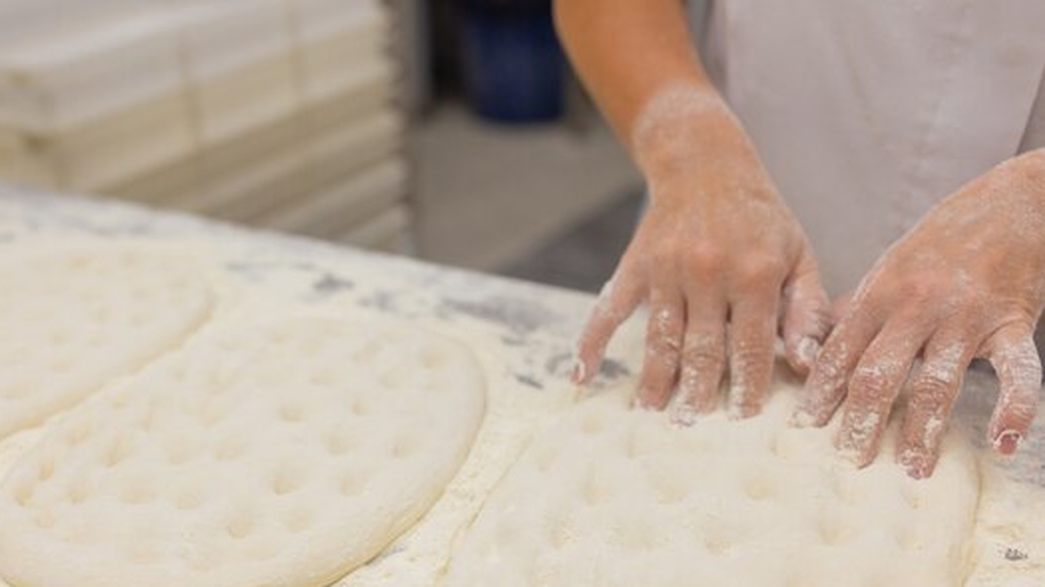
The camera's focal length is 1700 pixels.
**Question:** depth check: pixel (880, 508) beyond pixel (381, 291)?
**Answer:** no

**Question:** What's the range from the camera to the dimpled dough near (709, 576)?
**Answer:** 88.3 centimeters

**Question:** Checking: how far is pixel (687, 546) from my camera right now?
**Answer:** 90.4 centimeters

